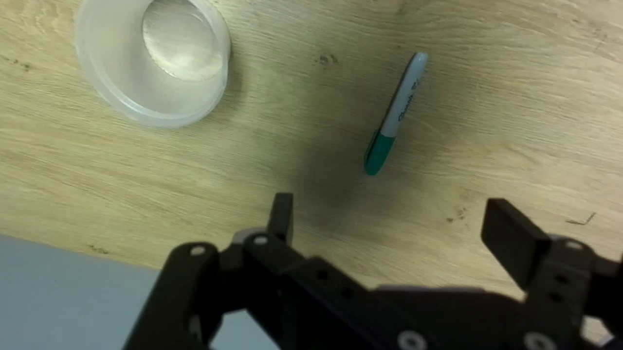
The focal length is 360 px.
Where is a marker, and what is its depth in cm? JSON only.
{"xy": [381, 142], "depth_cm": 37.8}
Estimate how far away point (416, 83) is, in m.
0.346
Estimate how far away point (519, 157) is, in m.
0.404
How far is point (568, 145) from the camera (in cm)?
39.4
